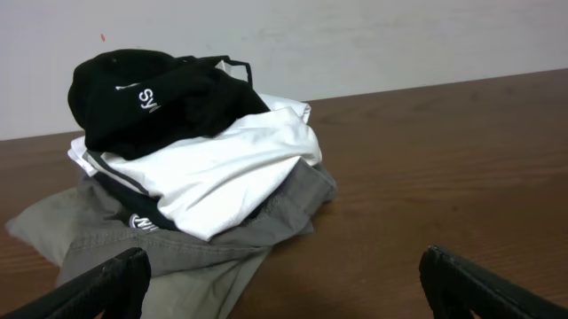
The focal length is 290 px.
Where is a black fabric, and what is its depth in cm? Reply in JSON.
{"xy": [151, 98], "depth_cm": 23.6}
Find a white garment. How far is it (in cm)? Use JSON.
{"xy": [211, 176], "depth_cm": 24.8}
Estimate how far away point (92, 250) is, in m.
0.235
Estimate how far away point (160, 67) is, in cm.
27.8
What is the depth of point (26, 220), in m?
0.298
